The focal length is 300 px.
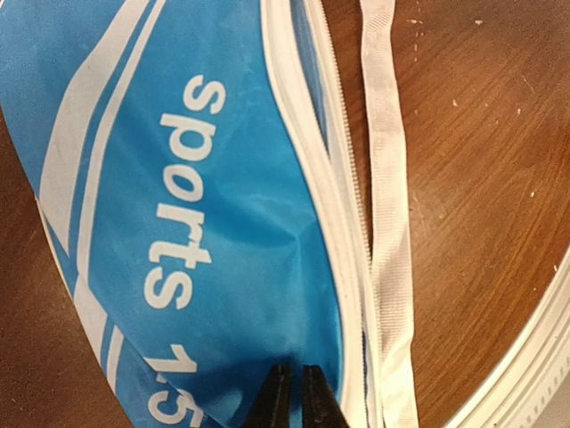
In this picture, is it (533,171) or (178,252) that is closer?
(178,252)

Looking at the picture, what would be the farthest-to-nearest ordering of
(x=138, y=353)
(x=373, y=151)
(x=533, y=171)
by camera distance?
(x=533, y=171), (x=373, y=151), (x=138, y=353)

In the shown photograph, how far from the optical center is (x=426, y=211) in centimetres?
13.2

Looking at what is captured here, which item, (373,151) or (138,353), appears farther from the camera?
(373,151)

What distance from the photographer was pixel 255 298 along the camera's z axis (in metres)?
0.09

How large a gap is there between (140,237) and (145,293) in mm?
17

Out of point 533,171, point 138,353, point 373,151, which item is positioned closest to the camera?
point 138,353

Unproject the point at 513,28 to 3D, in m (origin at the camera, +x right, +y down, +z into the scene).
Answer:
(0.166, -0.146, 0.150)

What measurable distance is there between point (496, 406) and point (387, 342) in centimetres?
13.7

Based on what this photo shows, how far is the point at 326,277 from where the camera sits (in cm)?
9.6

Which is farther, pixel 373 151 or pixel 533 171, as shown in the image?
pixel 533 171

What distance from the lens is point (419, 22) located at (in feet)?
0.42

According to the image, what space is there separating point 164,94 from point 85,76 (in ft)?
0.10

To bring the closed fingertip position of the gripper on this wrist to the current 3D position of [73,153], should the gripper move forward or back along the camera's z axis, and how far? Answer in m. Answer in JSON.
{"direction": "back", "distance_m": 0.017}

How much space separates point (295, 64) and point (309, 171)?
0.04 metres

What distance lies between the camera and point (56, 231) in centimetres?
7.5

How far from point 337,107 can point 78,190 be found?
0.09 meters

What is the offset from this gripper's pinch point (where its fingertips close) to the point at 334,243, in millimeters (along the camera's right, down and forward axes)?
(13, -46, 4)

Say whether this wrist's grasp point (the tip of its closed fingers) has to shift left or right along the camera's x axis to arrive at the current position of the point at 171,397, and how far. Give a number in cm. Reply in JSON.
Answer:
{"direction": "left", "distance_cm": 4.1}

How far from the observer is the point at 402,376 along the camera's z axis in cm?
13.3

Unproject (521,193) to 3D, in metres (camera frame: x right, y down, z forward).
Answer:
(0.144, -0.018, 0.150)

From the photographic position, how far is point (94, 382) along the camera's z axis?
0.330 ft

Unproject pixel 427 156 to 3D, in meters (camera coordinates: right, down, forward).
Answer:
(0.064, -0.032, 0.131)

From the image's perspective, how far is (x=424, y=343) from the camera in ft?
0.45

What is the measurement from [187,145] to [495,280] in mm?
174

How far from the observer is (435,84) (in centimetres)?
13.2

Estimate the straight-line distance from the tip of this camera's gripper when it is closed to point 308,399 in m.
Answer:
0.02
